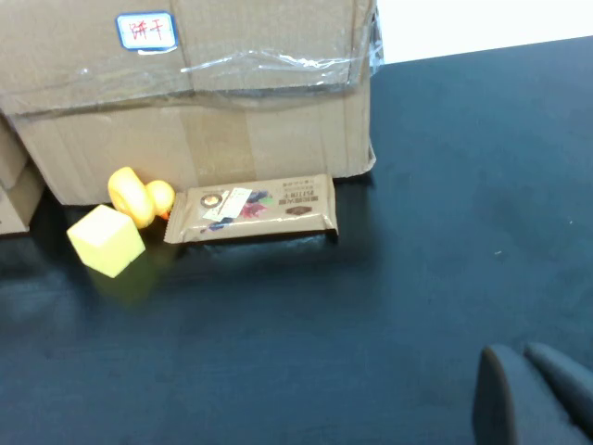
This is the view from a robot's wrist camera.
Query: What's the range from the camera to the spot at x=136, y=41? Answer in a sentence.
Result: From where the picture was taken, the spot at x=136, y=41 is about 391 mm away.
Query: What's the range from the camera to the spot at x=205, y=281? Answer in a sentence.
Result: From where the picture was taken, the spot at x=205, y=281 is about 423 mm away.
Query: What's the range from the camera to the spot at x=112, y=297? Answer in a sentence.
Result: From where the picture was taken, the spot at x=112, y=297 is about 422 mm away.
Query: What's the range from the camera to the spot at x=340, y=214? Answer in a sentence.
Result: From where the picture was taken, the spot at x=340, y=214 is about 464 mm away.
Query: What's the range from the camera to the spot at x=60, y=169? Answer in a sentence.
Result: From where the picture was taken, the spot at x=60, y=169 is about 476 mm away.
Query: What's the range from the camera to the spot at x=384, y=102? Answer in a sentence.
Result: From where the picture was taken, the spot at x=384, y=102 is about 577 mm away.
